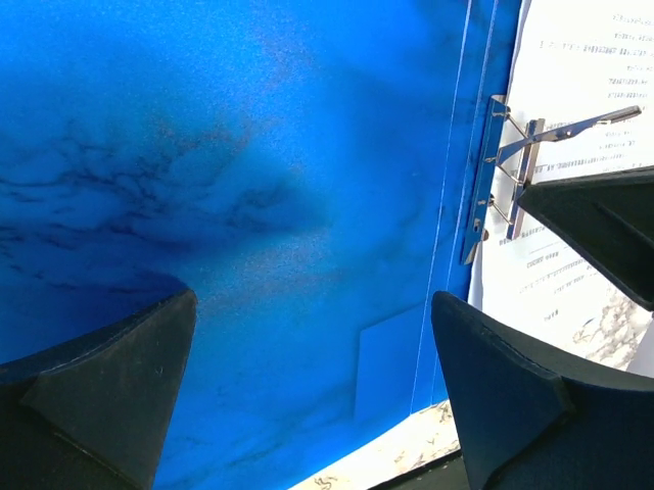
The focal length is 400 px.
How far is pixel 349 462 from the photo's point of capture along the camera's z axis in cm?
26.3

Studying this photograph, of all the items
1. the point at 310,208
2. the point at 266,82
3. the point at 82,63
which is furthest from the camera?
the point at 310,208

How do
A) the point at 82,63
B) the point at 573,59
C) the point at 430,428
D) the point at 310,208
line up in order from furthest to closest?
1. the point at 430,428
2. the point at 573,59
3. the point at 310,208
4. the point at 82,63

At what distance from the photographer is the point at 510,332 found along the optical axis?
4.00 inches

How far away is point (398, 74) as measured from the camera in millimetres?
170

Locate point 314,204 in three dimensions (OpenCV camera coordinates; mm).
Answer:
(-7, -19, 170)

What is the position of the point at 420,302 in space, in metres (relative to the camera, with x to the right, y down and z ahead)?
(0.054, 0.032, 0.240)

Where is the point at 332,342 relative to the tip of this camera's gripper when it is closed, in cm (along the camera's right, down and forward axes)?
(0.8, 2.9, 5.9)

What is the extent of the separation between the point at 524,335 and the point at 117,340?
100 millimetres

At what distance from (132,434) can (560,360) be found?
0.103 m

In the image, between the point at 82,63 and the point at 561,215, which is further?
the point at 561,215

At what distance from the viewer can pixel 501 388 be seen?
0.090 metres

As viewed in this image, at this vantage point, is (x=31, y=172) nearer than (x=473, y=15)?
Yes

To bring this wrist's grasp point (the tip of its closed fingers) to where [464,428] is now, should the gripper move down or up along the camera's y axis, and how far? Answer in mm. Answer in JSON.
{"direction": "down", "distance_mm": 32}

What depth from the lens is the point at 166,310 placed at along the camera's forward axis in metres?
0.122

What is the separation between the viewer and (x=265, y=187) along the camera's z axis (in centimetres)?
15.4

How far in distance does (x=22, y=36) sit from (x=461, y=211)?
0.203 meters

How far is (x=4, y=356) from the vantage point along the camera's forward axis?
0.407ft

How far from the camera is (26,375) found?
7.3 centimetres

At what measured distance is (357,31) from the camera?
0.499ft

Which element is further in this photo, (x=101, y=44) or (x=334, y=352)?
(x=334, y=352)

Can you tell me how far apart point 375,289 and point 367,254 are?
0.023 meters

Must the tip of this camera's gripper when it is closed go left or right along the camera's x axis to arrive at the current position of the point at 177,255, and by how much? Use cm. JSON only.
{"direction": "left", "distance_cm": 4.9}

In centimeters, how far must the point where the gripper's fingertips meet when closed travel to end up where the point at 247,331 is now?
4.2

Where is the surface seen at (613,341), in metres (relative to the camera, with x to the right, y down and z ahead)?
(0.378, 0.122, 0.528)

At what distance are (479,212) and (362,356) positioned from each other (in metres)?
0.107

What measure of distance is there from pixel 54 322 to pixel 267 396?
10.1cm
